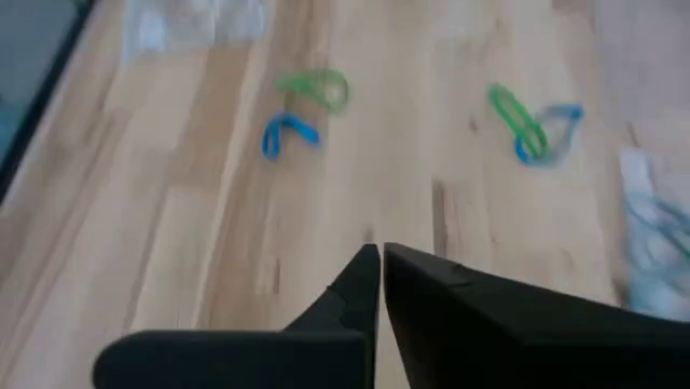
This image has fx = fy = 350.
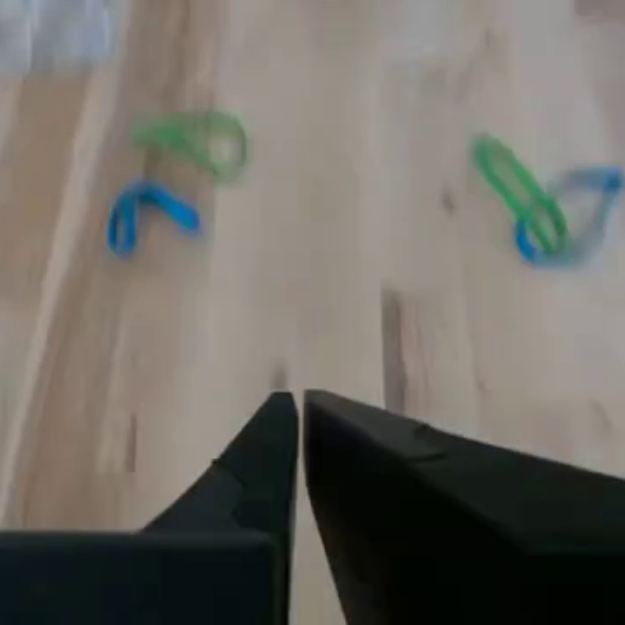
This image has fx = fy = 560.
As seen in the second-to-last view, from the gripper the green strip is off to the right.
